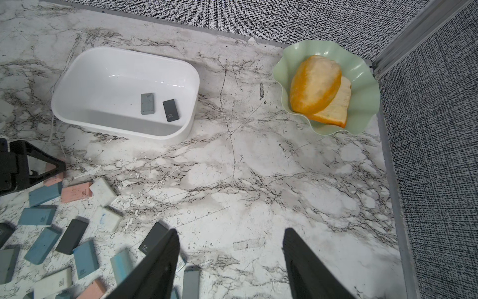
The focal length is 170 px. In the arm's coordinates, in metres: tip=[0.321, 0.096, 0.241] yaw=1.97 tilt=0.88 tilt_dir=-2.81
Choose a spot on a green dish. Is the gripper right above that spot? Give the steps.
Green dish: at (364, 105)
Spot straight below the gripper: (223, 229)
Offset right in the image ≈ 0.292 m
Offset up in the image ≈ 0.226 m
Image right, in the arm's axes = (cos(yaw), sin(yaw)) = (cos(1.97), sin(1.97)) = (-0.389, 0.921)
Image up, in the arm's axes = (-sin(yaw), cos(yaw)) = (-0.921, -0.389)
Move = offset right * image right + offset up * image up = 0.292 * (-0.389, 0.921) + 0.226 * (-0.921, -0.389) = (-0.322, 0.181) m
Target = tip + move = (0.321, 0.096) + (-0.322, 0.181) = (-0.001, 0.277) m
Distance to move = sqrt((-0.322)^2 + 0.181^2) = 0.369 m
Lined up (within 0.02 m)? 0.369 >= 0.02, so no
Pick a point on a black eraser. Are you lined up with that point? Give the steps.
Black eraser: at (158, 231)
Spot straight below the gripper: (223, 229)
Offset right in the image ≈ -0.112 m
Offset up in the image ≈ -0.003 m
Image right, in the arm's axes = (cos(yaw), sin(yaw)) = (cos(1.97), sin(1.97)) = (-0.389, 0.921)
Image up, in the arm's axes = (-sin(yaw), cos(yaw)) = (-0.921, -0.389)
Move = offset right * image right + offset up * image up = -0.112 * (-0.389, 0.921) + (-0.003) * (-0.921, -0.389) = (0.046, -0.102) m
Target = tip + move = (0.321, 0.096) + (0.046, -0.102) = (0.367, -0.006) m
Distance to move = sqrt(0.046^2 + (-0.102)^2) = 0.112 m
Lined up (within 0.02 m)? 0.112 >= 0.02, so no
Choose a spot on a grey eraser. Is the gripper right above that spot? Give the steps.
Grey eraser: at (147, 97)
Spot straight below the gripper: (223, 229)
Offset right in the image ≈ -0.177 m
Offset up in the image ≈ 0.246 m
Image right, in the arm's axes = (cos(yaw), sin(yaw)) = (cos(1.97), sin(1.97)) = (-0.389, 0.921)
Image up, in the arm's axes = (-sin(yaw), cos(yaw)) = (-0.921, -0.389)
Move = offset right * image right + offset up * image up = -0.177 * (-0.389, 0.921) + 0.246 * (-0.921, -0.389) = (-0.158, -0.259) m
Target = tip + move = (0.321, 0.096) + (-0.158, -0.259) = (0.163, -0.163) m
Distance to move = sqrt((-0.158)^2 + (-0.259)^2) = 0.303 m
Lined up (within 0.02 m)? 0.303 >= 0.02, so no
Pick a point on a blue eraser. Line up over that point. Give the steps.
Blue eraser: at (83, 252)
Spot straight below the gripper: (223, 229)
Offset right in the image ≈ -0.222 m
Offset up in the image ≈ -0.033 m
Image right, in the arm's axes = (cos(yaw), sin(yaw)) = (cos(1.97), sin(1.97)) = (-0.389, 0.921)
Image up, in the arm's axes = (-sin(yaw), cos(yaw)) = (-0.921, -0.389)
Move = offset right * image right + offset up * image up = -0.222 * (-0.389, 0.921) + (-0.033) * (-0.921, -0.389) = (0.117, -0.192) m
Target = tip + move = (0.321, 0.096) + (0.117, -0.192) = (0.438, -0.096) m
Distance to move = sqrt(0.117^2 + (-0.192)^2) = 0.225 m
Lined up before the move (within 0.02 m)? 0.225 >= 0.02, so no
